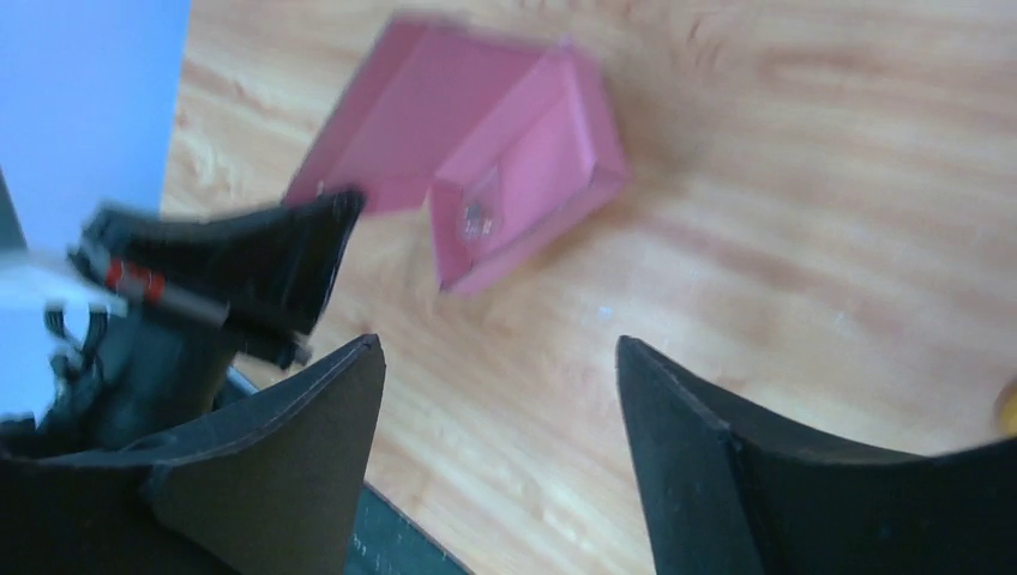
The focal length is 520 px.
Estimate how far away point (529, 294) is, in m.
0.326
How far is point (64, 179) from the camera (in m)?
0.531
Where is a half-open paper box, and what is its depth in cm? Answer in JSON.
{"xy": [471, 122], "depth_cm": 27.6}
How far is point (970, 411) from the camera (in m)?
0.215
